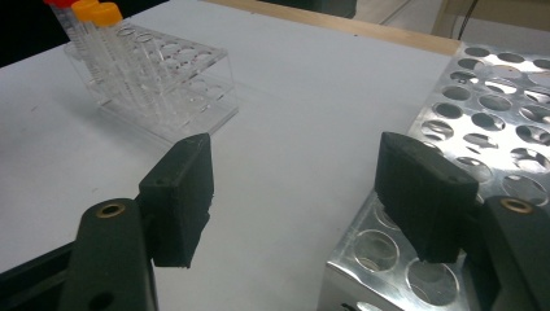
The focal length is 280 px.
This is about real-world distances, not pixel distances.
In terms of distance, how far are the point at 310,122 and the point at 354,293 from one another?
0.646 ft

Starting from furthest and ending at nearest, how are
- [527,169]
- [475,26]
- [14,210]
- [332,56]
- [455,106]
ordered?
1. [475,26]
2. [332,56]
3. [14,210]
4. [455,106]
5. [527,169]

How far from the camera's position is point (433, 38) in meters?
0.450

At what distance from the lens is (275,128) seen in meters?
0.291

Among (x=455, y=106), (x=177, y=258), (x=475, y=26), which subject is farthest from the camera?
(x=475, y=26)

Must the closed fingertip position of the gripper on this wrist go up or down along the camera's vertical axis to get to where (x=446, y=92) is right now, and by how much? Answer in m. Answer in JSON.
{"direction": "up", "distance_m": 0.051}

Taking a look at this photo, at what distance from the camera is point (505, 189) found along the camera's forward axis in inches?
5.54

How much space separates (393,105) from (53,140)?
1.206 ft

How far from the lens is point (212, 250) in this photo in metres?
0.204

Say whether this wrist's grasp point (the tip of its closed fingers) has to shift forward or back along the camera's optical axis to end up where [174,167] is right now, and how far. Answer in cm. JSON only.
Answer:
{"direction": "back", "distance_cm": 3.4}

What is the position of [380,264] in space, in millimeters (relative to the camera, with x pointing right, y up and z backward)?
(45, -47, -119)

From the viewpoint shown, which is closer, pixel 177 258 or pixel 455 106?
pixel 177 258

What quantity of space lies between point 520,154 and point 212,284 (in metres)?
0.201

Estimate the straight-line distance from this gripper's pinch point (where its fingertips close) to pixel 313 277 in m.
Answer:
0.108

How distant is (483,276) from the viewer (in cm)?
6.4

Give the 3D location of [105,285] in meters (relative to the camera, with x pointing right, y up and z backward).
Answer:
(-0.030, -0.023, -0.049)

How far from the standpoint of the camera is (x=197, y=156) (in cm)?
8.7

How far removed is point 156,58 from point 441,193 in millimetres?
257

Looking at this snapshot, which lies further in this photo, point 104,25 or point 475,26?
point 475,26

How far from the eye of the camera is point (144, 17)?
52.4 cm

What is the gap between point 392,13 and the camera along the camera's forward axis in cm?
219.1

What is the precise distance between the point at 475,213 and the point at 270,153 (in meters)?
0.204

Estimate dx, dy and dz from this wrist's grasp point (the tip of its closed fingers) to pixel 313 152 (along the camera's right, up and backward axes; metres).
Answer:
(0.027, 0.009, -0.154)

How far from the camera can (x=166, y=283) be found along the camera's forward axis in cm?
19.0

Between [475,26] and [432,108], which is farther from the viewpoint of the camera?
[475,26]

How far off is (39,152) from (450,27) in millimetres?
1628

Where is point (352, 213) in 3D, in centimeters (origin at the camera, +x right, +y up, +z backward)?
(6.0, -4.5, -21.9)
